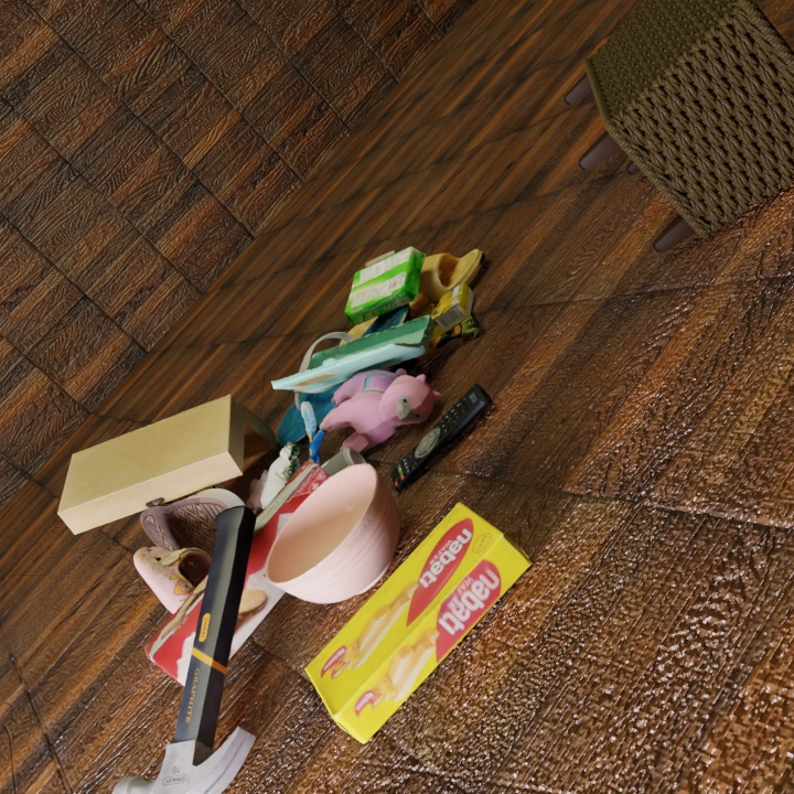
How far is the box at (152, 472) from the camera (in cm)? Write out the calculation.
Edges: (57, 512), (270, 431)
True span parallel to the image plane: about 31.9 cm
Apparent span = sqrt((270 - 57)^2 + (512 - 431)^2) = 228 px
Focal length: about 1010 px
Depth = focal length * true span / apparent span = 1010 * 31.9 / 228 = 141.3 cm
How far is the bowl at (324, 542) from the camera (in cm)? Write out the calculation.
Edges: (285, 593), (390, 489)
True span parallel to the image plane: about 14.5 cm
Apparent span = sqrt((390 - 285)^2 + (593 - 489)^2) = 148 px
Depth = focal length * true span / apparent span = 1010 * 14.5 / 148 = 99.0 cm
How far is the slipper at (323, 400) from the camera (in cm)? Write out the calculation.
Edges: (401, 307), (283, 443)
True span parallel to the image plane: about 25.2 cm
Apparent span = sqrt((401 - 283)^2 + (443 - 307)^2) = 180 px
Depth = focal length * true span / apparent span = 1010 * 25.2 / 180 = 141.4 cm
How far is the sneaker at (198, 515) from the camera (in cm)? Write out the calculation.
Edges: (145, 534), (244, 503)
True span parallel to the image plane: about 14.1 cm
Apparent span = sqrt((244 - 145)^2 + (534 - 503)^2) = 104 px
Depth = focal length * true span / apparent span = 1010 * 14.1 / 104 = 136.9 cm
